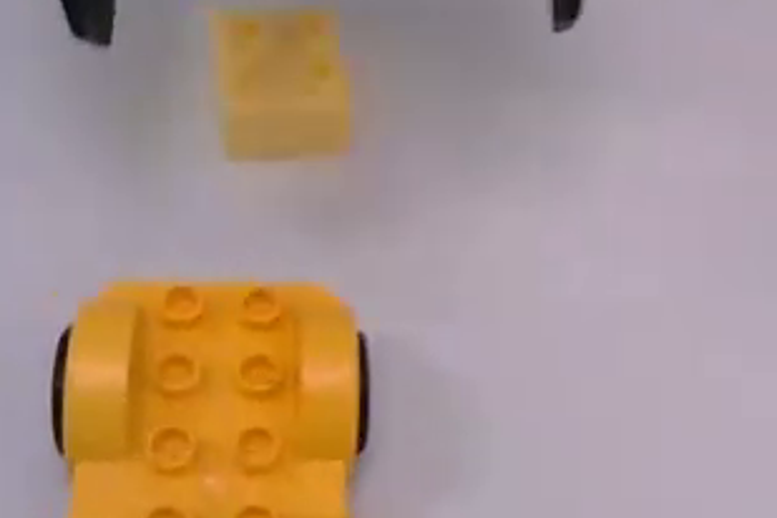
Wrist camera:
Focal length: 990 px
Prompt: Jaw opening for the pale yellow plastic block seen at column 280, row 66? Tell me briefly.
Response: About 0.032 m across.

Prompt: Give the depth of the pale yellow plastic block seen at column 280, row 66 relative to the camera. Answer in a sentence.
Response: It's 0.259 m away.

